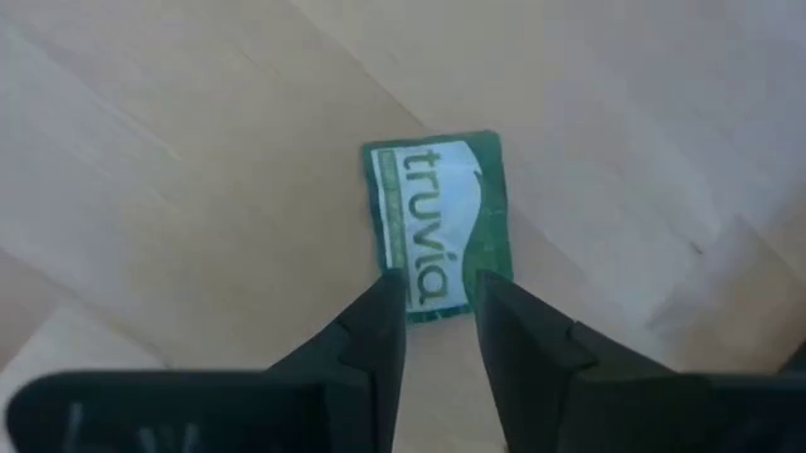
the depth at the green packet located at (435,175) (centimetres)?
Around 10.7 centimetres.
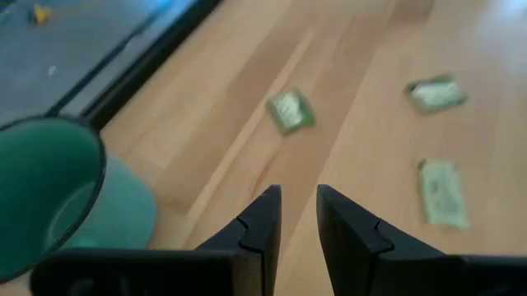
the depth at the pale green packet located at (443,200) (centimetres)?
Around 22.9 centimetres.
